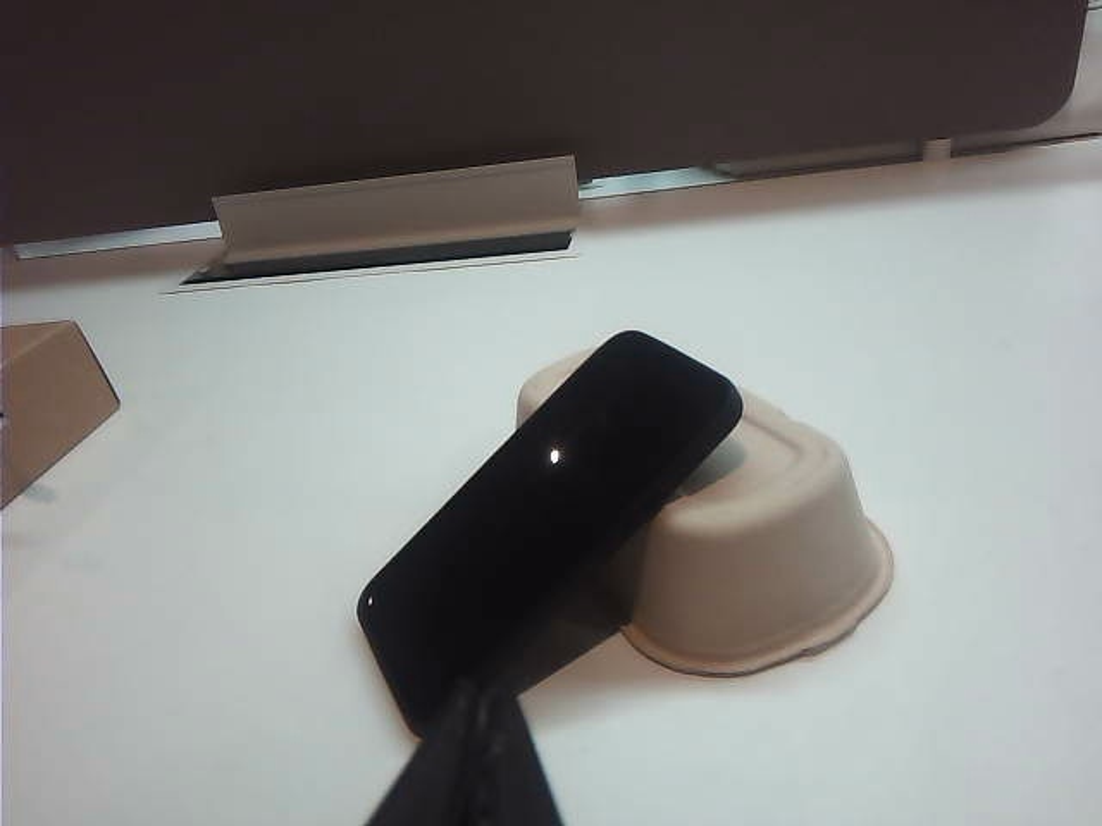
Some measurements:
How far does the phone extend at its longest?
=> about 165 millimetres
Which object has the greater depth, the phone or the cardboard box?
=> the cardboard box
